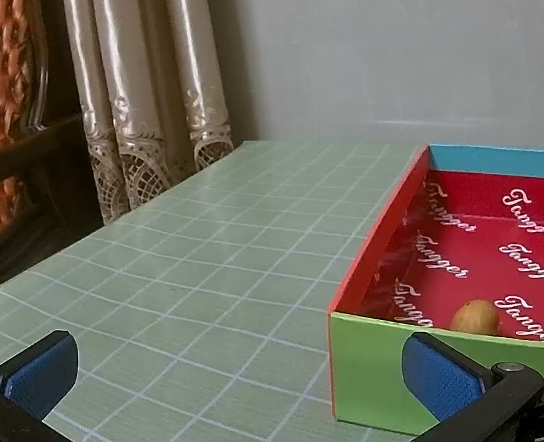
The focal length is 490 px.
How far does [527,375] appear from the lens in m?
0.090

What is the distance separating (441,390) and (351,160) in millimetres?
454

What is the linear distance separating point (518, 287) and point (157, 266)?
0.253m

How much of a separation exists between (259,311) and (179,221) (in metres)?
0.177

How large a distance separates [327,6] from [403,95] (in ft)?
0.515

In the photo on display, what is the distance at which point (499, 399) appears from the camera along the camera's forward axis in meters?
0.082

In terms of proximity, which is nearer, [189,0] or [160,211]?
[160,211]

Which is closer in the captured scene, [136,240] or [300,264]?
[300,264]

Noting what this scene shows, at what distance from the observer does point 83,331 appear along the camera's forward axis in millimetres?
290

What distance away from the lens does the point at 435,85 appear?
595 mm

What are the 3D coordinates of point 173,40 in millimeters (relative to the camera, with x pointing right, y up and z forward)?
(-141, 261, 675)

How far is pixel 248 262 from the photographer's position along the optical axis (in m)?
0.355

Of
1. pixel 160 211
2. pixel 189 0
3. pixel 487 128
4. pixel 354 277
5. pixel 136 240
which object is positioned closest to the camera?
pixel 354 277

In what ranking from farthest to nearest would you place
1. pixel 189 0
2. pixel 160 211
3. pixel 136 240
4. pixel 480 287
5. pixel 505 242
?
pixel 189 0 → pixel 160 211 → pixel 136 240 → pixel 505 242 → pixel 480 287

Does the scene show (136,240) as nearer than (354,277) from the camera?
No

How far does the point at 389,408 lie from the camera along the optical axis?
0.188 metres

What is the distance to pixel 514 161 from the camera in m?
0.344

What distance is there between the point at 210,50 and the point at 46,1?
0.302m

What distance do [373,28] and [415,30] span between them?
5.7cm

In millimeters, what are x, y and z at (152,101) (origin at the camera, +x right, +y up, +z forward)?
(-165, 167, 663)

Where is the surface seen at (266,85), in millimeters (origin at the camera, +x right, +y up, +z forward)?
(-8, 200, 719)

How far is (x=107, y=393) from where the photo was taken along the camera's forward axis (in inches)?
9.19

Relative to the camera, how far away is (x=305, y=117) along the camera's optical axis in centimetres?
70.7
